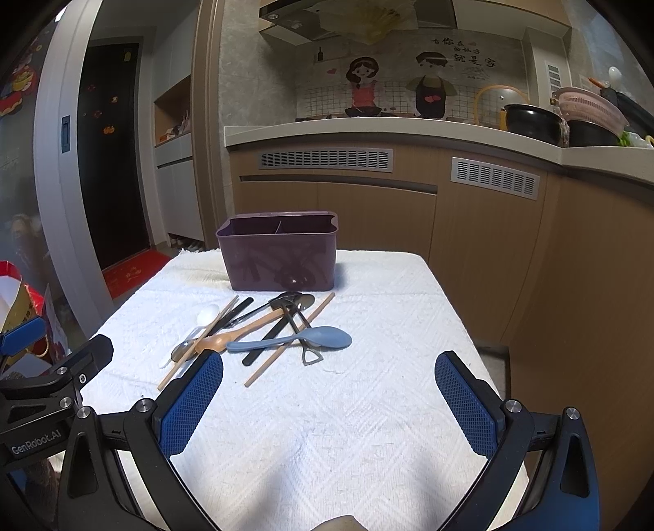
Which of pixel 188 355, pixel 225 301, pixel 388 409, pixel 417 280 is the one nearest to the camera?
pixel 388 409

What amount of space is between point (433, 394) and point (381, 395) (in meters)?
0.058

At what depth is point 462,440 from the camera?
0.177 m

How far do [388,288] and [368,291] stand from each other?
0.035m

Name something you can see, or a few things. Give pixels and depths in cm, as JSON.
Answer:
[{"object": "black utensils", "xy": [286, 311], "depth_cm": 35.9}, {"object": "tabletop", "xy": [368, 429], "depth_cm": 20.2}]

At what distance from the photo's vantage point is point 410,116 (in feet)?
3.633

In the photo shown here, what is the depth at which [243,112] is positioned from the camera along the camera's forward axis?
1.056 metres

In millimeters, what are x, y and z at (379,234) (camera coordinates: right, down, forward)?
(191, -155, 897)

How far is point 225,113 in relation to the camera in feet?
3.192

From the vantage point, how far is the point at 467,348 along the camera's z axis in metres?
0.286

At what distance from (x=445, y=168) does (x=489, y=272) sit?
0.381m

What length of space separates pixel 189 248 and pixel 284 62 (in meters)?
1.644

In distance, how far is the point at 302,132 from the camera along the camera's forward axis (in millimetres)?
835

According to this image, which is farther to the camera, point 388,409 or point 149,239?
point 149,239

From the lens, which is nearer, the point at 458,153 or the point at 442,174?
the point at 458,153

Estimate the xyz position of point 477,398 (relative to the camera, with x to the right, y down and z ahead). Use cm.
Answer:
(5.2, 4.2, 6.9)

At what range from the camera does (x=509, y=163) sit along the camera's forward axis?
0.559m

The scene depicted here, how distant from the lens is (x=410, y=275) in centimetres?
46.0
